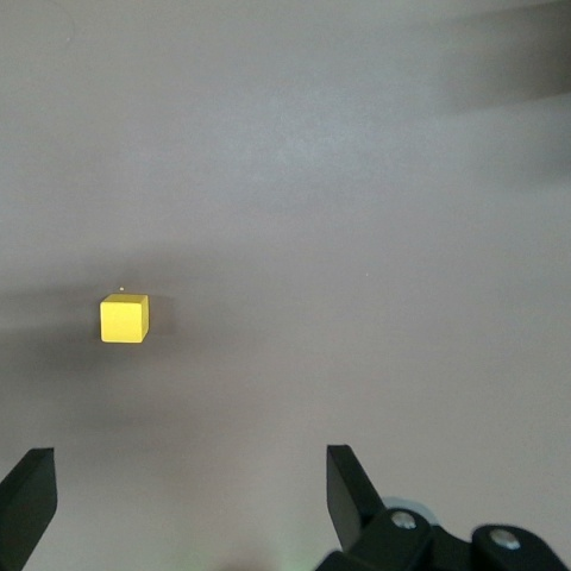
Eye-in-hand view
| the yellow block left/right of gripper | left |
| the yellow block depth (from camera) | 53.8 centimetres |
